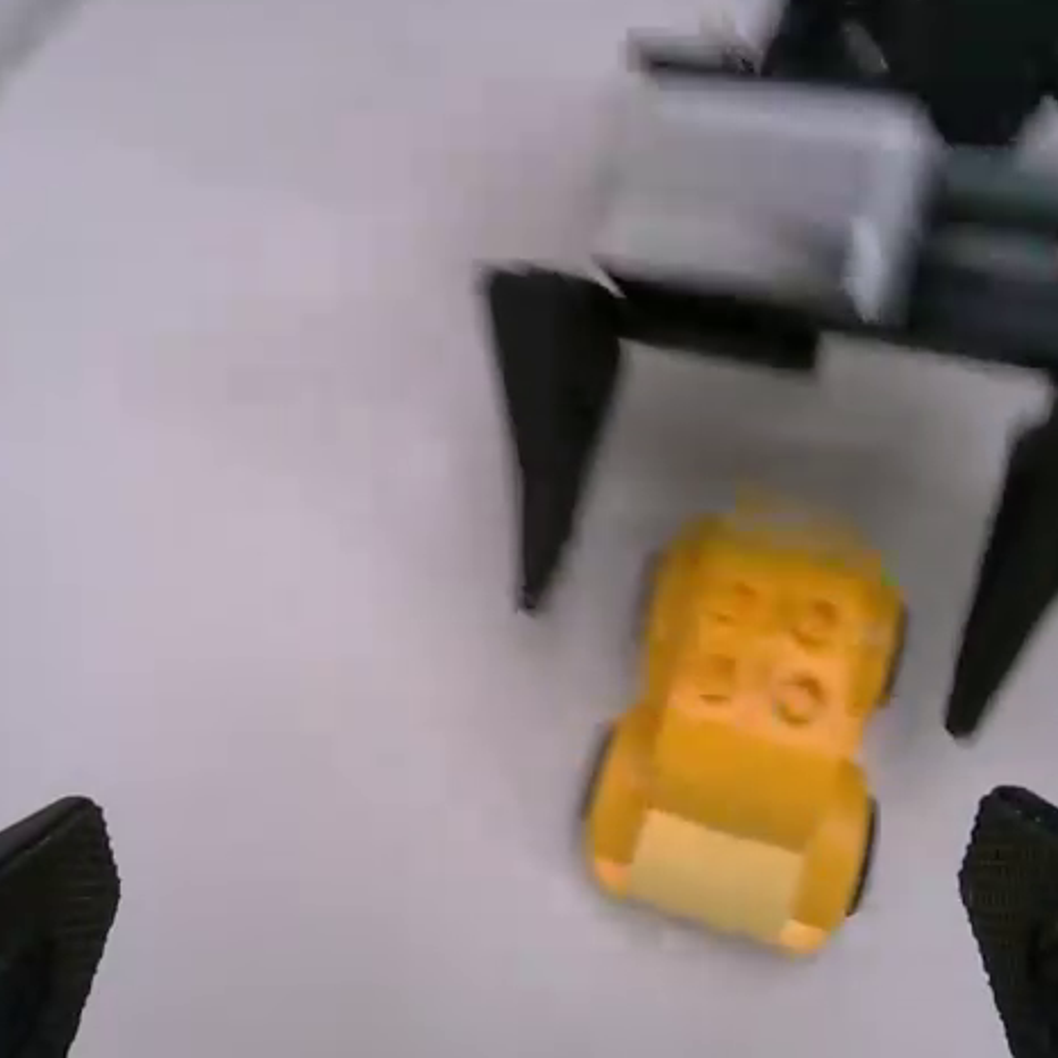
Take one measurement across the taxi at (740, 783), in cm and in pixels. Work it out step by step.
Physical size ≈ 8.3 cm
Opposite edges: (702, 922), (812, 530)
Size in pixels = √((812 − 702)² + (922 − 530)²) = 407 px
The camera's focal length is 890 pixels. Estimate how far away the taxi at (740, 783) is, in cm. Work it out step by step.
Distance = focal length × physical size ÷ size in pixels = 890 × 8.3 ÷ 407 = 18.1 cm
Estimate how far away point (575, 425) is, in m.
0.19
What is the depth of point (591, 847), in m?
0.18
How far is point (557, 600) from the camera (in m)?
0.23
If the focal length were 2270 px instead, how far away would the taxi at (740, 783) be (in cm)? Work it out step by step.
Distance = focal length × physical size ÷ size in pixels = 2270 × 8.3 ÷ 407 = 46.3 cm
